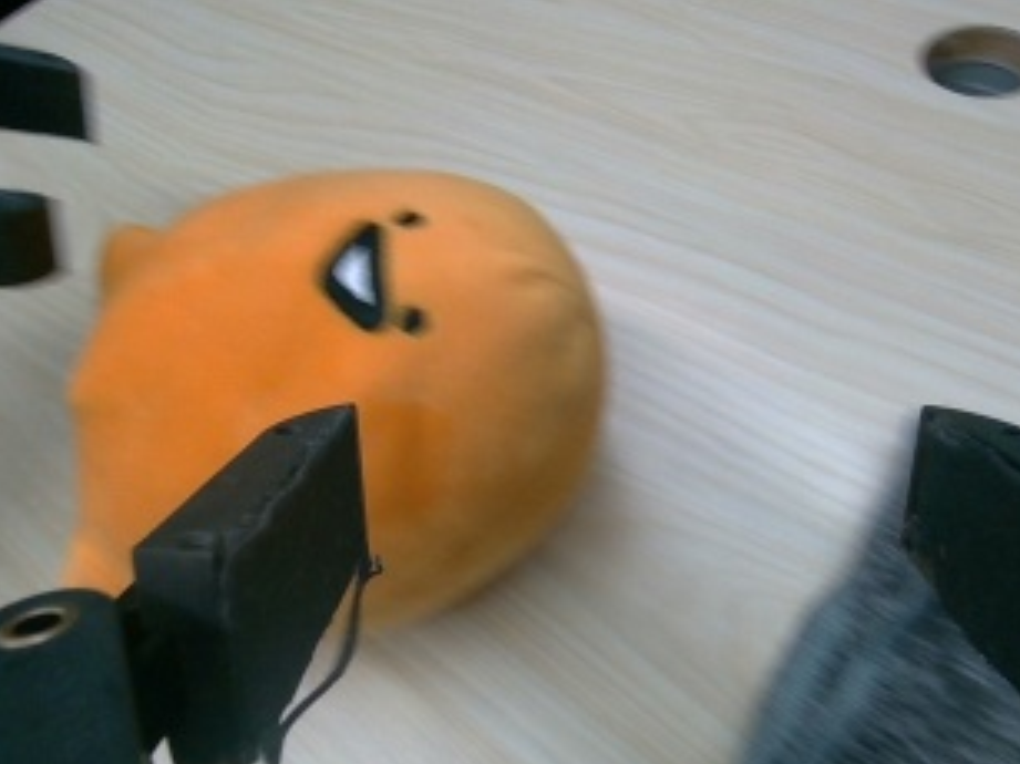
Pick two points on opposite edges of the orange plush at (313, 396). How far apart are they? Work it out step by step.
Real size ≈ 12.5 cm
Edges: (71, 392), (599, 402)
Size in pixels = √((599 - 71)² + (402 - 392)²) = 528 px
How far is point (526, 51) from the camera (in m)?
0.363
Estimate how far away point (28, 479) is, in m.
0.270
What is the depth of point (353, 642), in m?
0.209
